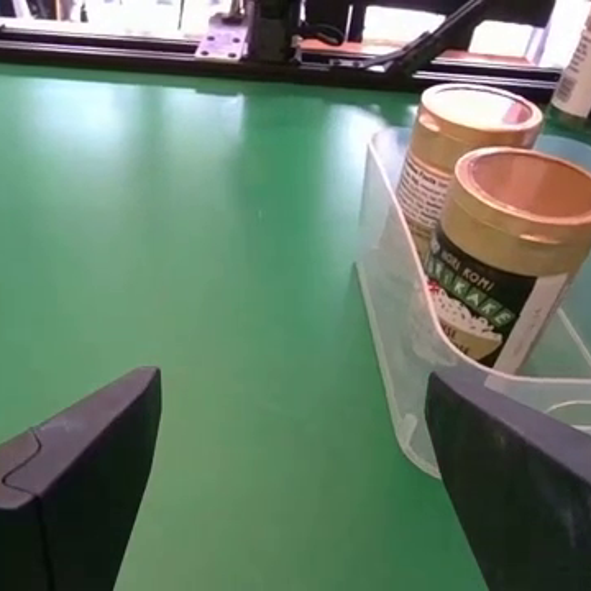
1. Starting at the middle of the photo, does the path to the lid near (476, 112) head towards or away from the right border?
towards
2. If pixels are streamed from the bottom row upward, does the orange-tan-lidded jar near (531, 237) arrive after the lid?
no
